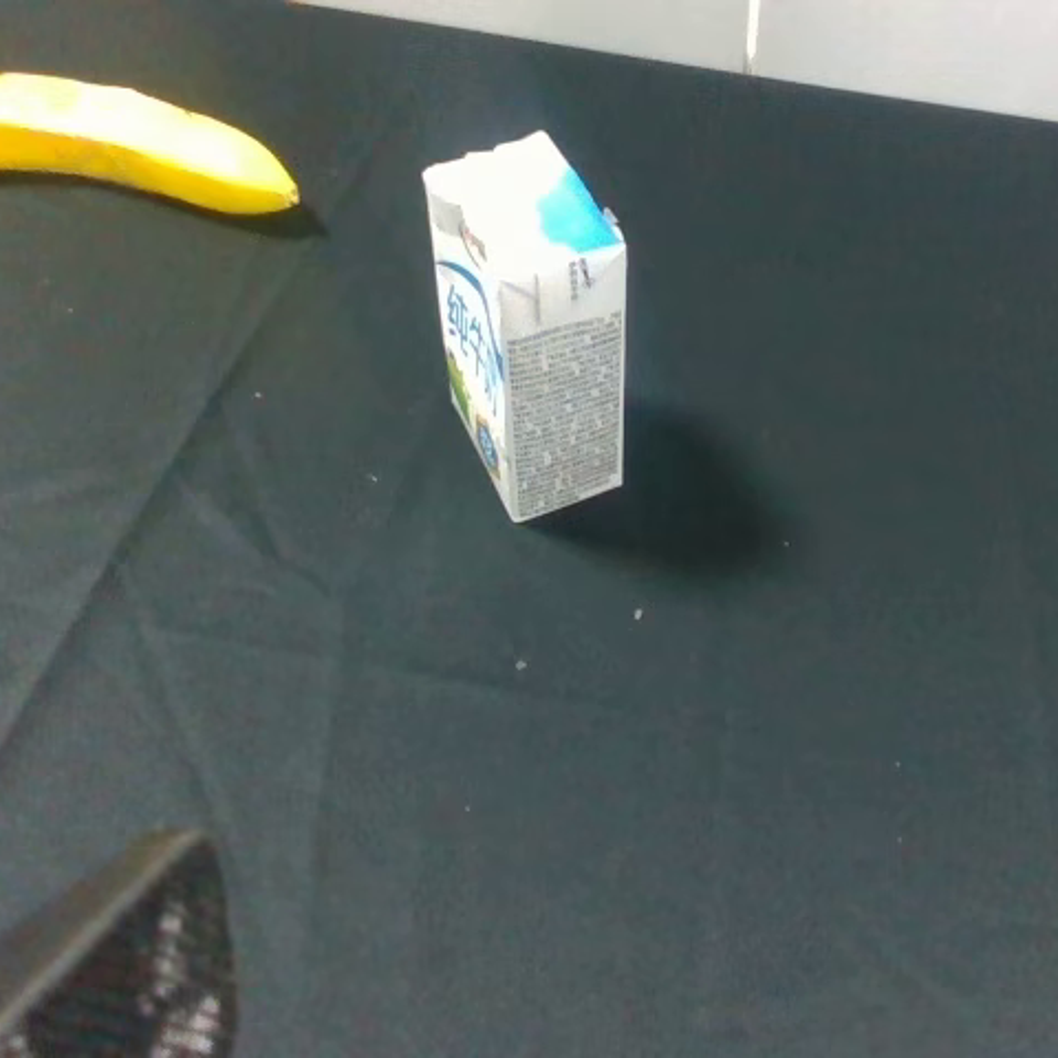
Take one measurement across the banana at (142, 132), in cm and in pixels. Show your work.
True size ≈ 3.8 cm
Endpoints: (133, 188), (149, 96)
Apparent size = √((149 - 133)² + (188 - 96)²) = 93 px
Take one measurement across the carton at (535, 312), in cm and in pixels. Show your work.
True size ≈ 12.4 cm
Endpoints: (515, 140), (559, 510)
Apparent size = √((559 - 515)² + (510 - 140)²) = 373 px
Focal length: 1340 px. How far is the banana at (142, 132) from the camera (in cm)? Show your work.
Distance from the camera = focal length · true size / apparent size = 1340 · 3.8 / 93 = 54.8 cm
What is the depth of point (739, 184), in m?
0.60
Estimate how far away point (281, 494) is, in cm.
46.8
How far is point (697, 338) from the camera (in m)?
0.54
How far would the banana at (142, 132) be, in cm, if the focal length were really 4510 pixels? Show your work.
Distance from the camera = focal length · true size / apparent size = 4510 · 3.8 / 93 = 184.3 cm
